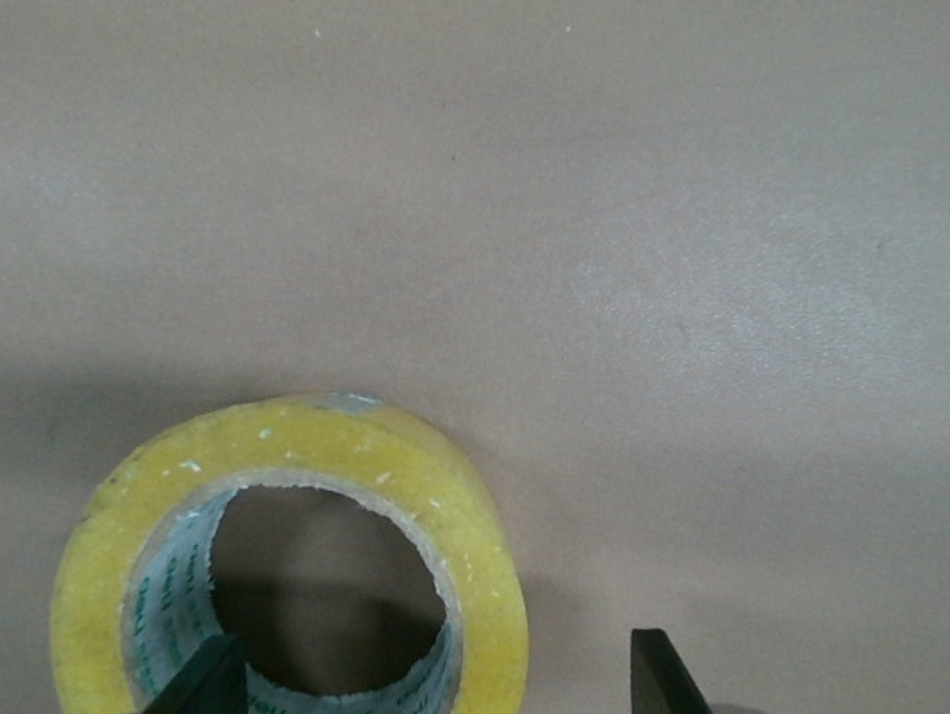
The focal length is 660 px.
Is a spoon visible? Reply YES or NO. NO
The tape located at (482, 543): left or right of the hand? right
